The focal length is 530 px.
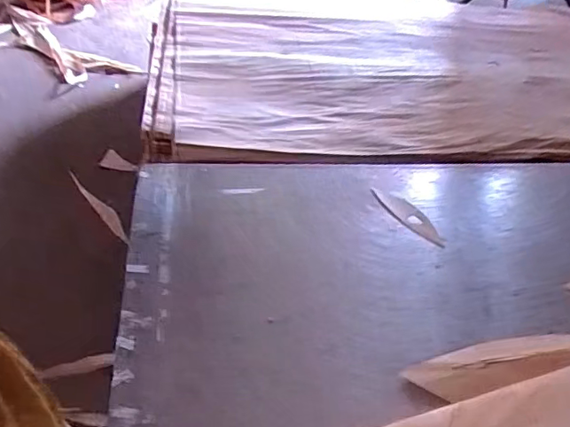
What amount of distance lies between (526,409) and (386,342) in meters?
0.195

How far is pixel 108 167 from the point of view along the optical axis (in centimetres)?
223.0

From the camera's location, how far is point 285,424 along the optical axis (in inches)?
26.54

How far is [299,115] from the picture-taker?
1741 millimetres

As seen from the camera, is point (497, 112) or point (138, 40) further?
point (138, 40)

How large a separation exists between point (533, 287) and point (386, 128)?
0.971 metres

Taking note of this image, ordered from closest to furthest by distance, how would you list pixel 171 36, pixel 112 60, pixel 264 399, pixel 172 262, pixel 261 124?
1. pixel 264 399
2. pixel 172 262
3. pixel 261 124
4. pixel 171 36
5. pixel 112 60

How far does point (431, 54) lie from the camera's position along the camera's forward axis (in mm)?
2064

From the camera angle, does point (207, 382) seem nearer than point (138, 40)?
Yes

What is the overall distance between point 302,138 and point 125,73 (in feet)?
4.226

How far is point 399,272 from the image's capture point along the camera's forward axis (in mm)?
862

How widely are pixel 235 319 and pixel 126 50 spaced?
219.6 cm

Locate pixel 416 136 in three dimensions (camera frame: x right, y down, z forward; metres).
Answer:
(0.427, -0.249, 1.720)

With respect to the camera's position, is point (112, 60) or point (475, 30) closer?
point (475, 30)

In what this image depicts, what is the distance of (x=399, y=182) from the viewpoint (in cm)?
105.1

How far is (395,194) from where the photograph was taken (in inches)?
40.10

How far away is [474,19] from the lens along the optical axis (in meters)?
2.304

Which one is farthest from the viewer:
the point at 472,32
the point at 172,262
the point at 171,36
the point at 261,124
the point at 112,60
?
the point at 112,60

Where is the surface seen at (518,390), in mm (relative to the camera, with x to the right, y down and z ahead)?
(297, 225, 668)

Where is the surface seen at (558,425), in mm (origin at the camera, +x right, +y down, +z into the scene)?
(328, 255, 628)

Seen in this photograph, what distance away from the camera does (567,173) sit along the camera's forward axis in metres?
1.090

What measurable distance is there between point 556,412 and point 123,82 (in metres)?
2.386

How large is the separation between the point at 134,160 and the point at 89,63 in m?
0.767
